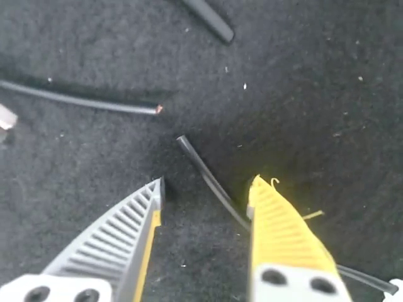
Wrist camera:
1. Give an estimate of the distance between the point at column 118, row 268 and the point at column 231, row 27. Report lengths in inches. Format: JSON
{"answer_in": 3.2}
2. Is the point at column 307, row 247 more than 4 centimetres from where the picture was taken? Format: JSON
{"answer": true}
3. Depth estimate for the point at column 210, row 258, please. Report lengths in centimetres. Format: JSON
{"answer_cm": 12.8}
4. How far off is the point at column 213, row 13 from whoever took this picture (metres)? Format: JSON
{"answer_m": 0.093}
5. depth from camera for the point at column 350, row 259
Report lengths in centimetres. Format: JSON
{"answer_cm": 13.3}
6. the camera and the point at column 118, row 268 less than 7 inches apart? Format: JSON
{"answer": true}
